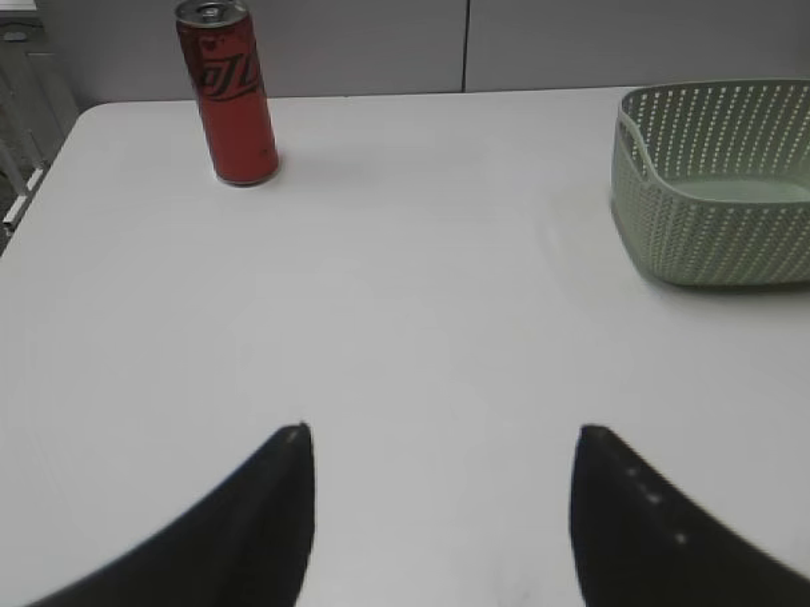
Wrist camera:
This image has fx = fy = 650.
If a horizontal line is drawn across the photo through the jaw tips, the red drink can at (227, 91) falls above it.
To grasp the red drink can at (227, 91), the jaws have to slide left.
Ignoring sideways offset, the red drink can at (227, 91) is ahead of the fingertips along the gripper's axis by 0.419 metres.
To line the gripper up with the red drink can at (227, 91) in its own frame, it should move 0.156 metres left and 0.043 metres up.
